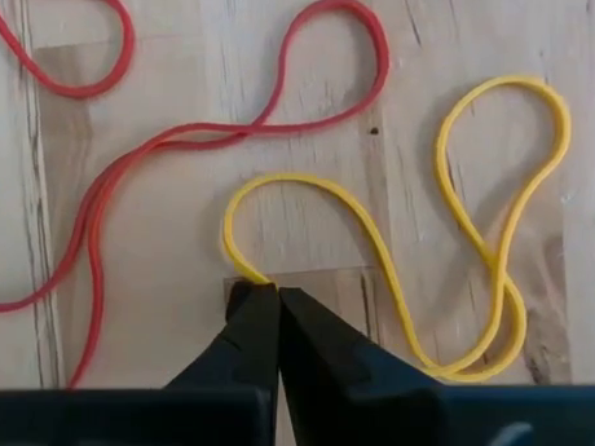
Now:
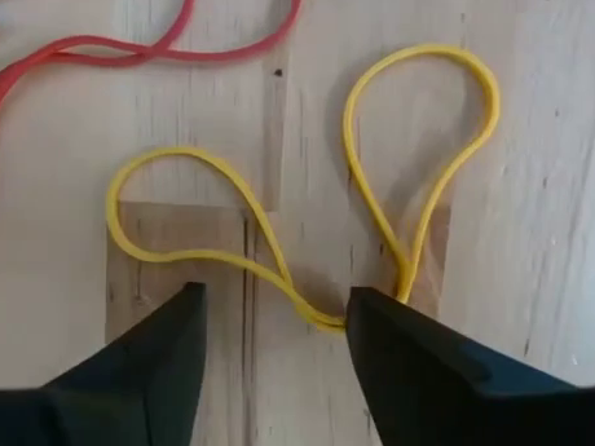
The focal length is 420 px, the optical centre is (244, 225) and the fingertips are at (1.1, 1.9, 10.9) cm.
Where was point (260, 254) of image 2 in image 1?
[382, 315]
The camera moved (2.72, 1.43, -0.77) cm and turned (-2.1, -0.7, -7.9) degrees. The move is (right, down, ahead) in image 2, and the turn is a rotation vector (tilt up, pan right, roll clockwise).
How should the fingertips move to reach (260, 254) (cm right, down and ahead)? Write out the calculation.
Same point in image 1: (382, 315)
Lens distortion: small
With the camera's turn undone = (382, 315) rotated by (2.1, 0.7, 7.9) degrees = (374, 318)
Shift in x = 374 − 260 = 114 px
Pixels from centre = 374 − 244 = 130 px
Depth = (focal length × move right − pixels from centre × move ahead) / shift = (420 × 2.72 − 130 × (-0.77)) / 114 = (1142.4 − (-100.1)) / 114 = 1242.5 / 114 = 10.9 cm
Right of the camera = (x − centre x) × depth / focal length = (260 − 244) × 10.9 / 420 = 0.4 cm
Down from the camera = (y − centre y) × depth / focal length = (254 − 225) × 10.9 / 420 = 0.8 cm
Offset = (right, down, depth) − fingertips = (0.4, 0.8, 10.9) − (1.1, 1.9, 10.9) = (-0.7, -1.1, 0.0) cm
Between the fingers? maybe
